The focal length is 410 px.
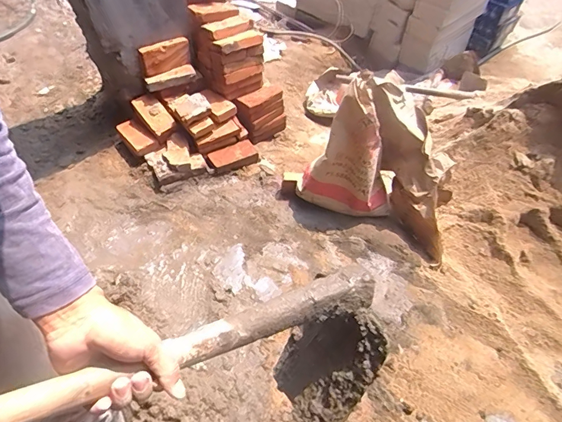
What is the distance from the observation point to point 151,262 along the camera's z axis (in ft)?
4.293

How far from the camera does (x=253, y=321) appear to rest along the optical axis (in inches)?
18.86

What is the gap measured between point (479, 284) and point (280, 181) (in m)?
0.817

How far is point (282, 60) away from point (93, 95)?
105.2 cm

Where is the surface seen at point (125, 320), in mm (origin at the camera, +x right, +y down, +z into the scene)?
(-152, 107, 396)

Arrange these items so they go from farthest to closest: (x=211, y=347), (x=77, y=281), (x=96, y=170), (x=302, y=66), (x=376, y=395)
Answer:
(x=302, y=66), (x=96, y=170), (x=376, y=395), (x=211, y=347), (x=77, y=281)

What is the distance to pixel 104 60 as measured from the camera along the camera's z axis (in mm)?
1571

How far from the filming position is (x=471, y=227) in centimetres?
151.6

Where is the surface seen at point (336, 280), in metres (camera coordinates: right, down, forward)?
(0.075, 0.093, 0.549)

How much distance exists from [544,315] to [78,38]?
2.666 metres

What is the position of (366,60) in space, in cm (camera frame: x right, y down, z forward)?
(56.1, -98.7, 266.6)

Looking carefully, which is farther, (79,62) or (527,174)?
(79,62)

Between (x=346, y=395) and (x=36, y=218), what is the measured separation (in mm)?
458

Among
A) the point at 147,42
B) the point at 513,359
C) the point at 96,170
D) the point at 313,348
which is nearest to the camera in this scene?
the point at 313,348

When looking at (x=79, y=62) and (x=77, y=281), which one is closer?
(x=77, y=281)

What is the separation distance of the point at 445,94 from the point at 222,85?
1.144 metres

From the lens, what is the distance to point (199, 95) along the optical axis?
1491 millimetres

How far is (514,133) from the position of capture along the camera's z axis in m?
1.603

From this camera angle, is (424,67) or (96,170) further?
(424,67)

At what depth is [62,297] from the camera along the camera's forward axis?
369mm

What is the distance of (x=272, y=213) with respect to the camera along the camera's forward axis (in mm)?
1482

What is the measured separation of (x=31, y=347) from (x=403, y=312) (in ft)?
3.412

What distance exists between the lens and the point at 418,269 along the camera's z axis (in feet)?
4.454
